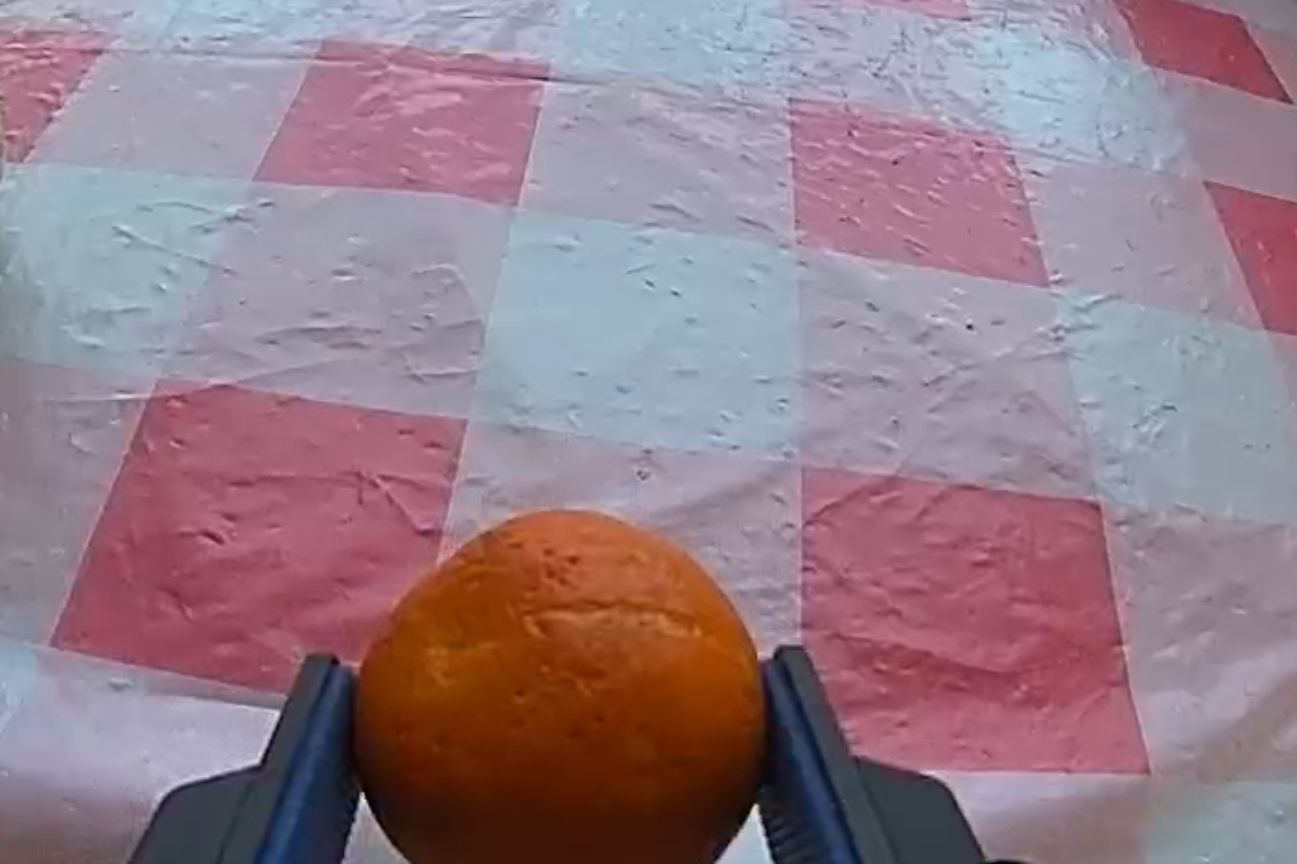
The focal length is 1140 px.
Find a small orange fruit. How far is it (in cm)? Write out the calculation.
Position in the image: (560, 693)
Edges: (356, 713), (763, 713)
Size in pixels = 763 − 356 = 407 px
Actual size ≈ 3.9 cm
Distance from the camera = focal length × actual size / size in pixels = 1140 × 3.9 / 407 = 10.9 cm
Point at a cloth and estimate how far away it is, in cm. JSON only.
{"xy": [958, 54], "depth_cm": 28.3}
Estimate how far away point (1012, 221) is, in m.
0.24
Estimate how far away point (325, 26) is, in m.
0.27
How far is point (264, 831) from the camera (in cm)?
8.8
